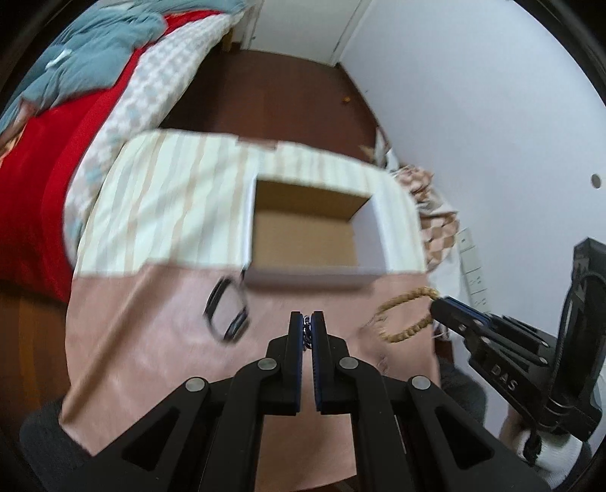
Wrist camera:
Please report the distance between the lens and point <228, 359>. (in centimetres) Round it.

25

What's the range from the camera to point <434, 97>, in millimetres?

832

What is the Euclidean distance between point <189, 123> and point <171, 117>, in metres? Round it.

0.12

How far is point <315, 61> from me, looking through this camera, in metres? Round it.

1.68

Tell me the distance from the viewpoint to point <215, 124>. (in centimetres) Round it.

96

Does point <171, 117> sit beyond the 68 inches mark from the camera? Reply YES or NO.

NO

